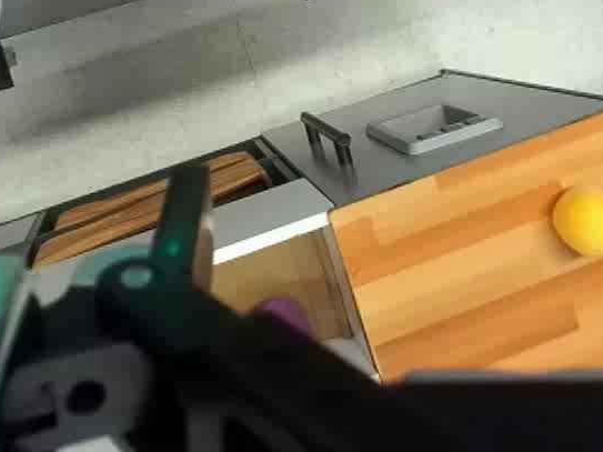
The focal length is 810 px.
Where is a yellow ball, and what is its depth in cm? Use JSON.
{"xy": [590, 221], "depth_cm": 71.2}
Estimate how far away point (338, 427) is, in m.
0.08
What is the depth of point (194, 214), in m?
0.14
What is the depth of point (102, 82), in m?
1.25
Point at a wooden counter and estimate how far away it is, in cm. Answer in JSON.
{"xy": [466, 284], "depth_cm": 74.4}
